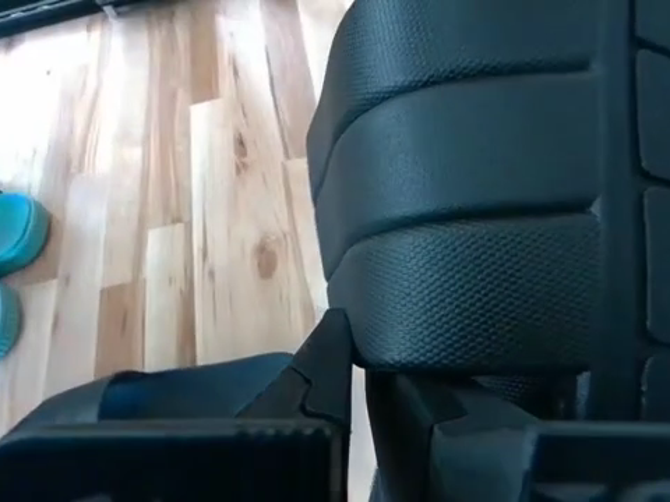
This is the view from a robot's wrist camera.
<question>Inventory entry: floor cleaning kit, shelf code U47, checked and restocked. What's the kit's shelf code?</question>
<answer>The kit's shelf code is U47.</answer>
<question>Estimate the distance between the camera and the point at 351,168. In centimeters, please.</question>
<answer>~9.5 cm</answer>
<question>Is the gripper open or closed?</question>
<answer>The gripper is nearly closed, with only a narrow gap between its fingers.</answer>
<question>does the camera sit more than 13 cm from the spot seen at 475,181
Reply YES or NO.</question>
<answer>NO</answer>
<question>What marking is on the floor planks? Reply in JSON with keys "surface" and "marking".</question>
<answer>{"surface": "floor planks", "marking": "wood grain with dark knots"}</answer>
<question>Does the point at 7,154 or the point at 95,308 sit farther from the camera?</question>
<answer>The point at 7,154</answer>
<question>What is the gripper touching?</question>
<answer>A black, ribbed item</answer>
